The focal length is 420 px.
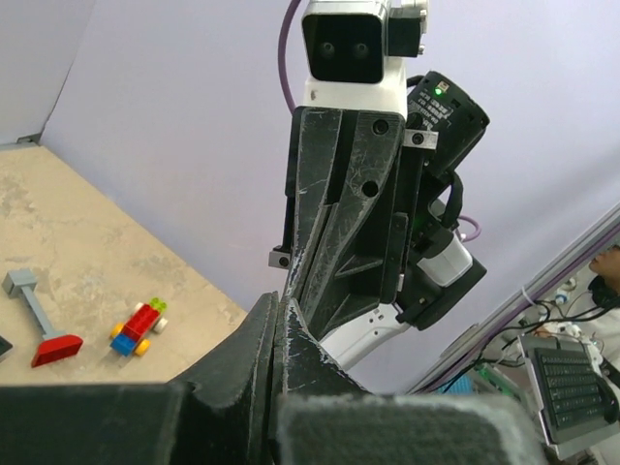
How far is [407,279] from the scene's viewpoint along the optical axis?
571mm

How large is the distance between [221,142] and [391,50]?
0.687 metres

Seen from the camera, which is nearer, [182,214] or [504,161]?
[504,161]

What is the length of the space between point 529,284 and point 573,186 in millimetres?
188

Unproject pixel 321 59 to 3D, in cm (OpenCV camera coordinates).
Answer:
(0.6, -9.3, 22.4)

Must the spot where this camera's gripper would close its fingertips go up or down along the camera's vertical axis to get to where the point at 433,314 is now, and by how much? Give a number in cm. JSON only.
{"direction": "down", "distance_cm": 8.5}

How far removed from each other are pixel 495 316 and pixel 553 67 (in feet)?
1.466

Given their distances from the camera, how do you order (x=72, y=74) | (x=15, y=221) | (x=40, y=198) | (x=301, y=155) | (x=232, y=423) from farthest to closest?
(x=72, y=74) > (x=40, y=198) > (x=15, y=221) > (x=301, y=155) > (x=232, y=423)

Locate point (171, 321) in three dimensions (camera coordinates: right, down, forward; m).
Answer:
(-0.263, 0.169, 0.783)

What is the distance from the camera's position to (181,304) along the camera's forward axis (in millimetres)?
833

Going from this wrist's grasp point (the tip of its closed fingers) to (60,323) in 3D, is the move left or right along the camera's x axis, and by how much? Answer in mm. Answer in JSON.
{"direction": "left", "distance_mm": 380}

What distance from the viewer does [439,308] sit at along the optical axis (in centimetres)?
56.3

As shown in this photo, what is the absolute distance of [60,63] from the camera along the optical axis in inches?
34.64

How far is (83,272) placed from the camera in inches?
29.21

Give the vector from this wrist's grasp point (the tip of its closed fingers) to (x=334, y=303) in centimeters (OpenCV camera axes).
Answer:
(2.3, 0.7, 4.4)

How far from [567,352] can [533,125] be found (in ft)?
1.502

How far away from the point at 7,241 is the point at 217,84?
47.5 centimetres

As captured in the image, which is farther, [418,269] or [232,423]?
[418,269]

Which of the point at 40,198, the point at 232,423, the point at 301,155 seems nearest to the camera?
the point at 232,423

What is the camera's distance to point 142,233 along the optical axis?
92.7 cm

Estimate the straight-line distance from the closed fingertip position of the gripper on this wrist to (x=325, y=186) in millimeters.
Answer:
76

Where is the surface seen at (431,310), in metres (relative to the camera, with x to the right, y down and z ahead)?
(0.164, 0.105, 0.564)

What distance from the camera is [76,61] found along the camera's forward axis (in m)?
0.896

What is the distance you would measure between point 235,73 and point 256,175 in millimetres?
204

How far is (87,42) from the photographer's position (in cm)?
87.6

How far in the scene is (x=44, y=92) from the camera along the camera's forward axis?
0.894 meters

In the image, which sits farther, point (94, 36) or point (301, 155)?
point (94, 36)
